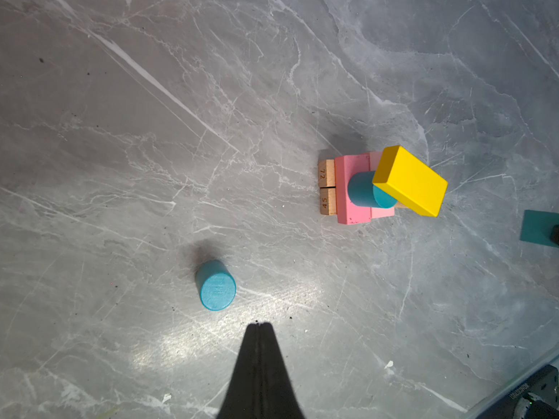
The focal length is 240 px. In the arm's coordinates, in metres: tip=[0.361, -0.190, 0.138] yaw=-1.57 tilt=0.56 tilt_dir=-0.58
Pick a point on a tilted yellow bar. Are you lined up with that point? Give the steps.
Tilted yellow bar: at (409, 182)
Where the gripper would land: (214, 268)
Gap right in the image ≈ 0.140 m
Gap up in the image ≈ 0.063 m
Image right, in the arm's axes = (cos(yaw), sin(yaw)) = (cos(-1.57), sin(-1.57)) = (0.001, -1.000)
Image up, in the arm's axes = (-sin(yaw), cos(yaw)) = (1.000, 0.001)
Move = gap right * image right + gap up * image up = 0.140 * (0.001, -1.000) + 0.063 * (1.000, 0.001) = (0.063, -0.140) m
Goal = tip + move = (0.361, -0.190) + (0.063, -0.140) = (0.424, -0.330) m
Distance to move = sqrt(0.063^2 + (-0.140)^2) = 0.154 m
Lined up (within 0.02 m)? 0.154 >= 0.02, so no
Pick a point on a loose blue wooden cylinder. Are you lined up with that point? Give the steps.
Loose blue wooden cylinder: at (216, 286)
Where the gripper would land: (214, 268)
Gap right in the image ≈ 0.000 m
Gap up in the image ≈ -0.012 m
Image right, in the arm's axes = (cos(yaw), sin(yaw)) = (cos(-1.57), sin(-1.57)) = (0.001, -1.000)
Image up, in the arm's axes = (-sin(yaw), cos(yaw)) = (1.000, 0.001)
Move = gap right * image right + gap up * image up = 0.000 * (0.001, -1.000) + (-0.012) * (1.000, 0.001) = (-0.012, 0.000) m
Goal = tip + move = (0.361, -0.190) + (-0.012, 0.000) = (0.349, -0.190) m
Distance to move = sqrt((-0.012)^2 + 0.000^2) = 0.012 m
Lined up (within 0.02 m)? 0.012 < 0.02, so yes
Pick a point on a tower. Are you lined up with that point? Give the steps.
Tower: at (352, 189)
Where the gripper would land: (214, 268)
Gap right in the image ≈ 0.121 m
Gap up in the image ≈ 0.059 m
Image right, in the arm's axes = (cos(yaw), sin(yaw)) = (cos(-1.57), sin(-1.57)) = (0.001, -1.000)
Image up, in the arm's axes = (-sin(yaw), cos(yaw)) = (1.000, 0.001)
Move = gap right * image right + gap up * image up = 0.121 * (0.001, -1.000) + 0.059 * (1.000, 0.001) = (0.059, -0.121) m
Goal = tip + move = (0.361, -0.190) + (0.059, -0.121) = (0.420, -0.311) m
Distance to move = sqrt(0.059^2 + (-0.121)^2) = 0.135 m
Lined up (within 0.02 m)? 0.135 >= 0.02, so no
